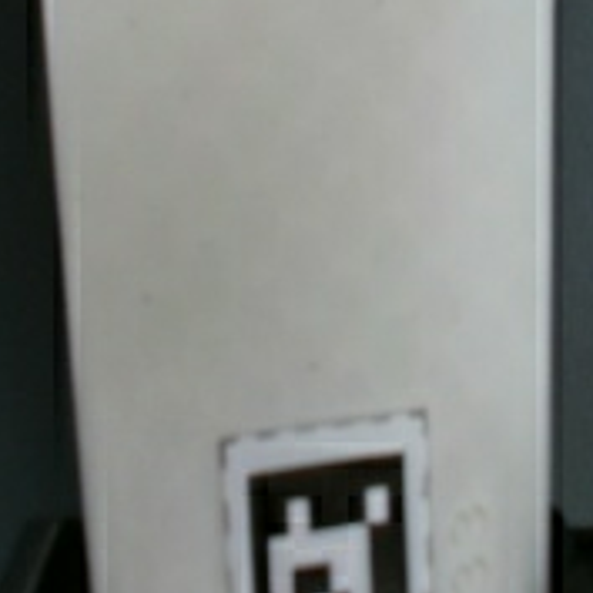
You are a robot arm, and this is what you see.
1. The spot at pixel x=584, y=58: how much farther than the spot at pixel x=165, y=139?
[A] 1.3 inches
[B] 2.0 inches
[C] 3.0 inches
A
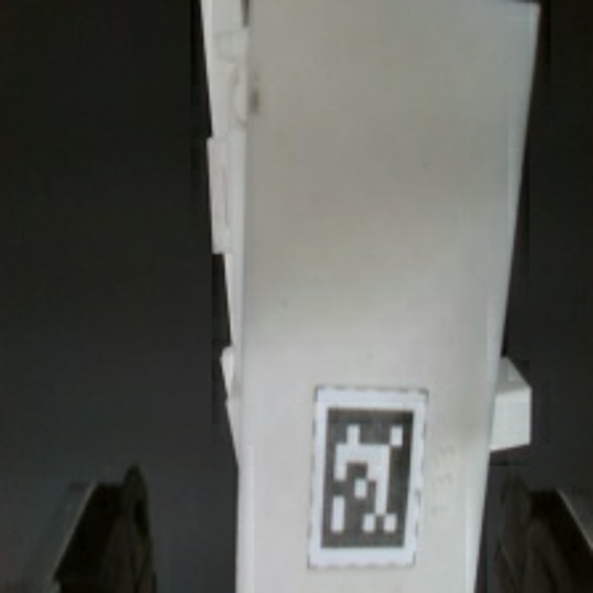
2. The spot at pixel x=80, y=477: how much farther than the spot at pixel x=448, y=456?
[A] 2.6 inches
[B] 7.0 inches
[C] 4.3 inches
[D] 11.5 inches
B
